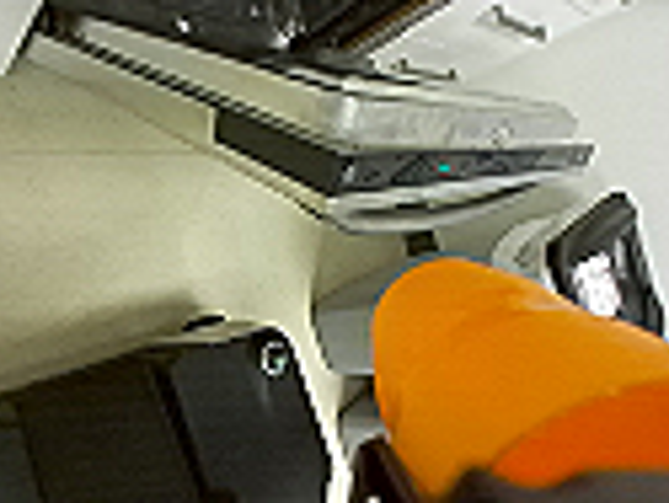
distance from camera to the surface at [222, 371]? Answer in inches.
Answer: It's about 28.8 in away.
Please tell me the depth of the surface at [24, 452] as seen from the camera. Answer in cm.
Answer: Approximately 53.6 cm.
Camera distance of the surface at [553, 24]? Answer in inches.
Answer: About 41.1 in.
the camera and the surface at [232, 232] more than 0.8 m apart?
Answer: Yes.
